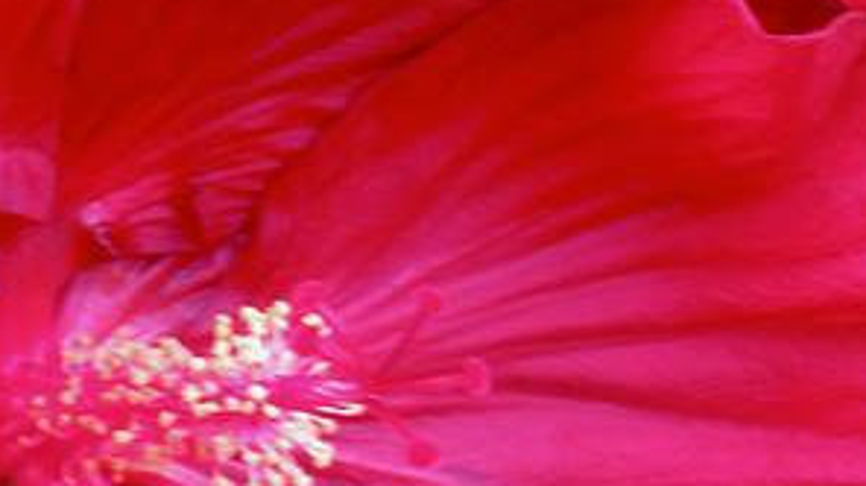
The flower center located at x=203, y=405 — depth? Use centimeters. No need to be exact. 56 centimeters from the camera.
